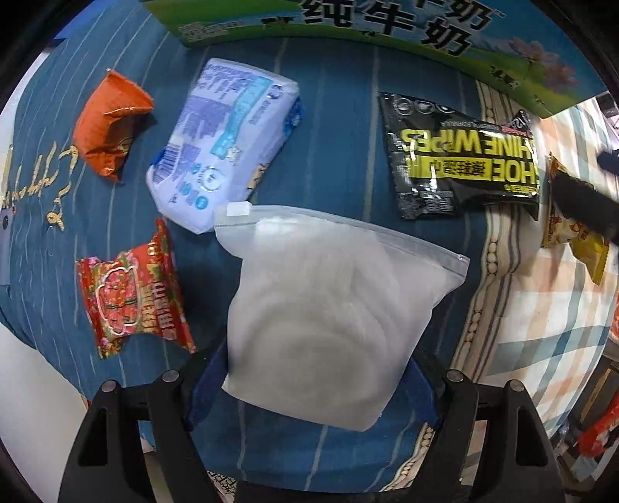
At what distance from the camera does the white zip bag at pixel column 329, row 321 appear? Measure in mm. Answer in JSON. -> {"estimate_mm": 84}
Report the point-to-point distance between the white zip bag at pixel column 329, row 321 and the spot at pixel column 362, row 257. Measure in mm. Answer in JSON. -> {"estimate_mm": 26}
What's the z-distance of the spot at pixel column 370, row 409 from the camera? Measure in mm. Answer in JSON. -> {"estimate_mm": 89}
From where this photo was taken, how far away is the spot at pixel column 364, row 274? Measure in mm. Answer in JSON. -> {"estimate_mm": 85}
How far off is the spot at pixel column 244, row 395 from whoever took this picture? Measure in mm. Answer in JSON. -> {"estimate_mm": 92}
